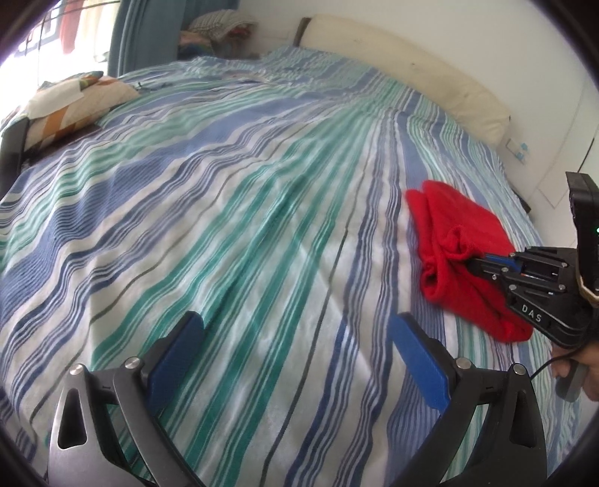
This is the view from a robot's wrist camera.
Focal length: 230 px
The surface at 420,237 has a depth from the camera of 9.2 inches.
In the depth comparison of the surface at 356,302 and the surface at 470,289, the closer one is the surface at 356,302.
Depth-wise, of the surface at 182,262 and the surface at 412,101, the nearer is the surface at 182,262.
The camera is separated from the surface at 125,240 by 5.4 inches.
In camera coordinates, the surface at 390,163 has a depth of 14.0 inches.
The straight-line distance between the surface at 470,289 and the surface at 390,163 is 10.1 inches.
